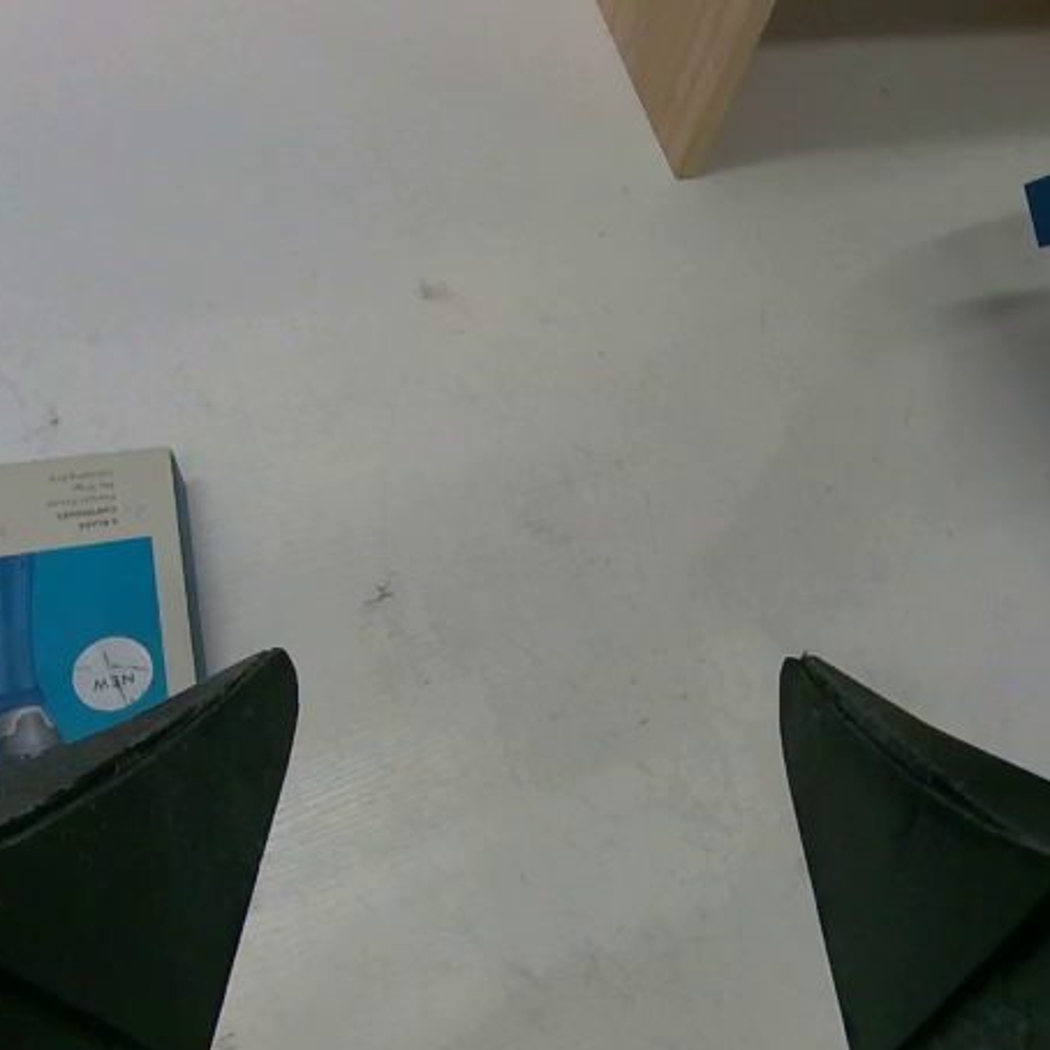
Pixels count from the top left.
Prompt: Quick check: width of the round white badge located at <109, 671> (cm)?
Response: Approximately 2.8 centimeters.

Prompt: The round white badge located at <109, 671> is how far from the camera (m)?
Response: I'd estimate 0.342 meters.

